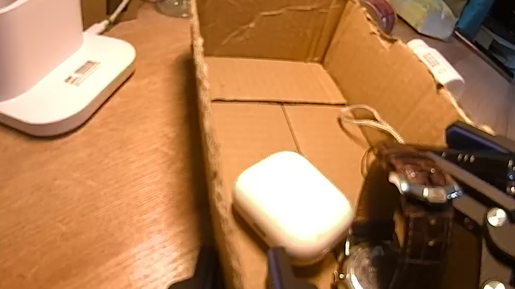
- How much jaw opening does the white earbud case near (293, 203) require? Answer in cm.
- ~5.1cm
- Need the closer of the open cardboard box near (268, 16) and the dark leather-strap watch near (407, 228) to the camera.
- the dark leather-strap watch
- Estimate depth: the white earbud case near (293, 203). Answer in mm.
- ~132mm
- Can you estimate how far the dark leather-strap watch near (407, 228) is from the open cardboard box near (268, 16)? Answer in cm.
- ~18.4cm
